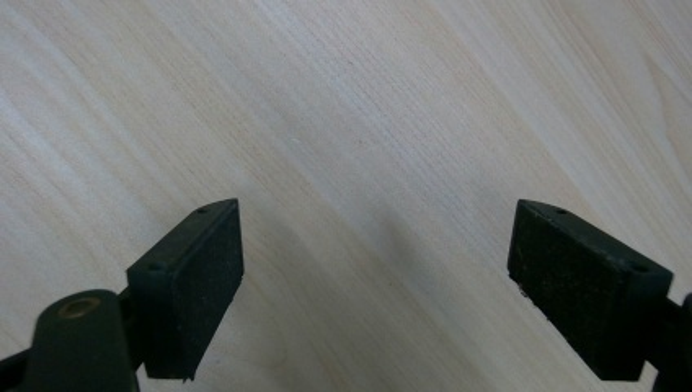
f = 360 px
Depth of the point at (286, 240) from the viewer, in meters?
0.118 m
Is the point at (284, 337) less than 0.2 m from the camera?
yes
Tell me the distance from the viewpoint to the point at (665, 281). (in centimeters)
6.1 cm
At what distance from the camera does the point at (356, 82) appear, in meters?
0.125 m
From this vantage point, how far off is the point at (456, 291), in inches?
5.2 in
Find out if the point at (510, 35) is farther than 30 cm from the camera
no
